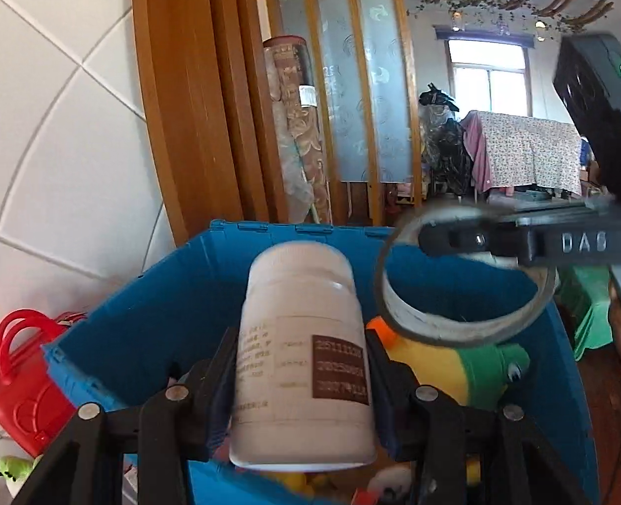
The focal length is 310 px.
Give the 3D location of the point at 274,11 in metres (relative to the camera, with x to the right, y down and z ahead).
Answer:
(-0.168, -1.214, 1.171)

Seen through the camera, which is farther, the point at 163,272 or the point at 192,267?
the point at 192,267

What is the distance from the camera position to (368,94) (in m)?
1.256

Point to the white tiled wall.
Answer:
[3, 145]

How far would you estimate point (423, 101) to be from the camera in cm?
325.7

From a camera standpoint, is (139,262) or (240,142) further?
(240,142)

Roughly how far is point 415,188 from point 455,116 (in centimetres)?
267.2

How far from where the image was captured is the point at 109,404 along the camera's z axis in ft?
0.641

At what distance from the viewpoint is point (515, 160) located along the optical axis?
265.8cm

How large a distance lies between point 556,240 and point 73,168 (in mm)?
757

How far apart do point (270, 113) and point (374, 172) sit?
2.084ft

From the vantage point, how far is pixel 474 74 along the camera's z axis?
3.188 m

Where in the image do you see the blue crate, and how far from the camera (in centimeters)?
(161, 314), 45.7 centimeters

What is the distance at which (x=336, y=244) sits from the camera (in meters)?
0.480

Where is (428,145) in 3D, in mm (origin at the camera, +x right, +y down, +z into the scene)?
(1491, -1341, 3476)

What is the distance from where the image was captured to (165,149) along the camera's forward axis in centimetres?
63.3

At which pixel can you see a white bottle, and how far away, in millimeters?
(300,368), 81 millimeters

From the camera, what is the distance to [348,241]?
47.1 cm

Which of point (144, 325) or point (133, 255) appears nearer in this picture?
point (144, 325)

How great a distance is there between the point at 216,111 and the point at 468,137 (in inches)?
124.80

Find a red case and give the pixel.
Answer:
[23, 393]
